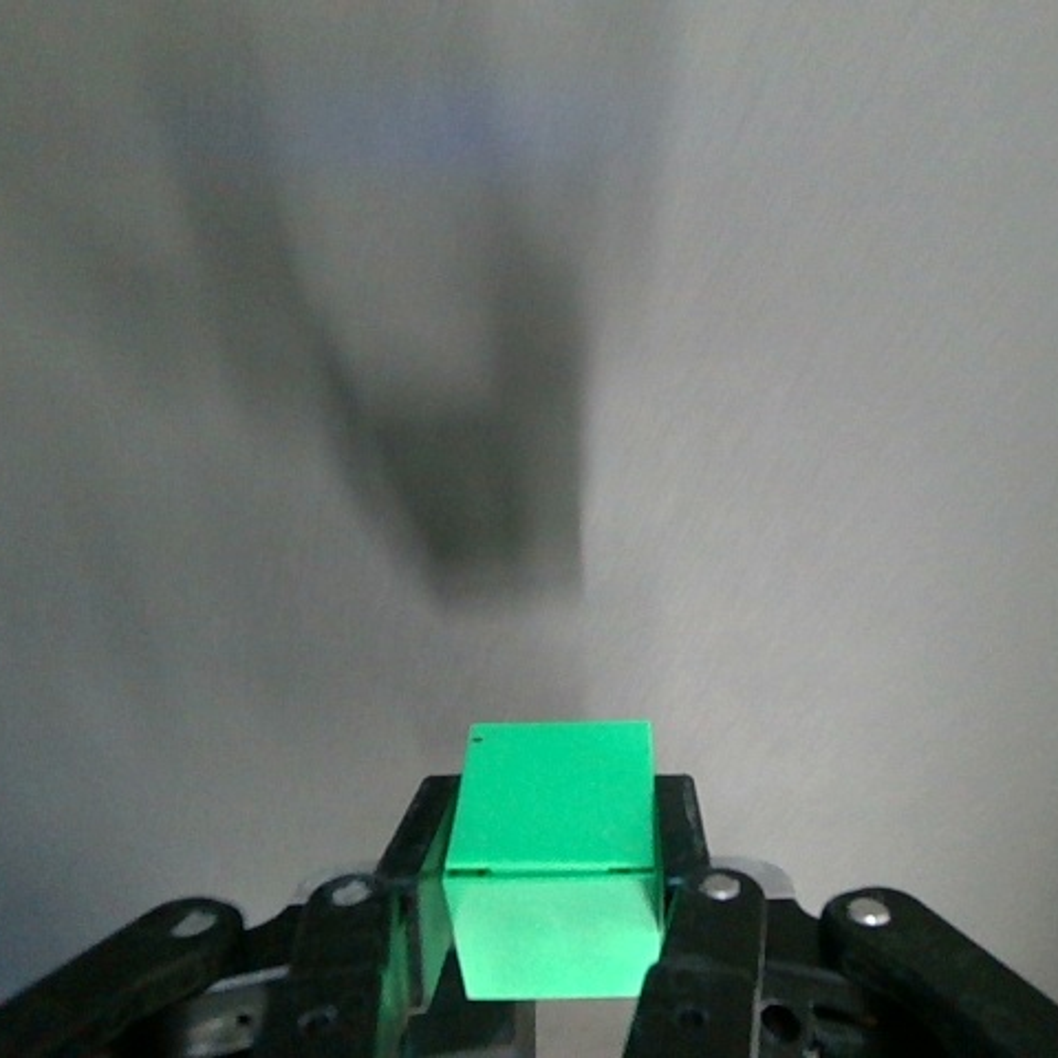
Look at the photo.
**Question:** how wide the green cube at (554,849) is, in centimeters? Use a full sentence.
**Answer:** Measured across, the green cube at (554,849) comes to 3.3 cm.

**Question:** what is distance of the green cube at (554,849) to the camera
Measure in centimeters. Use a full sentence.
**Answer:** In this image, the depth of the green cube at (554,849) is roughly 13.5 cm.

